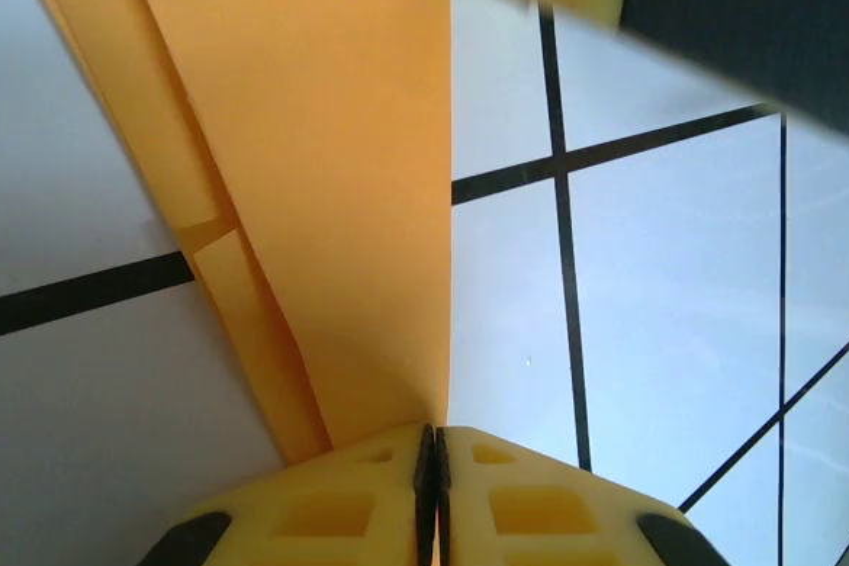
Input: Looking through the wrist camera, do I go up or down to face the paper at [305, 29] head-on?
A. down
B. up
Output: B. up
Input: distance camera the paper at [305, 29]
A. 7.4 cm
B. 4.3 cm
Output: A. 7.4 cm
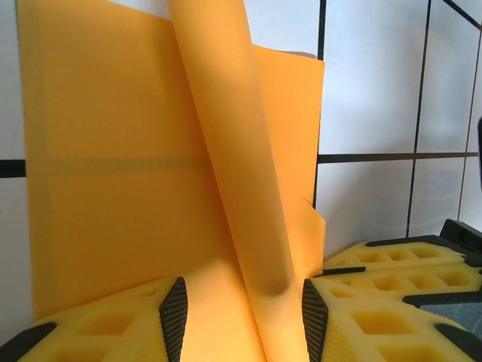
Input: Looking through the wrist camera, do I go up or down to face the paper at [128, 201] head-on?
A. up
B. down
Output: A. up
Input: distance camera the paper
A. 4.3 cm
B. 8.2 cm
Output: B. 8.2 cm
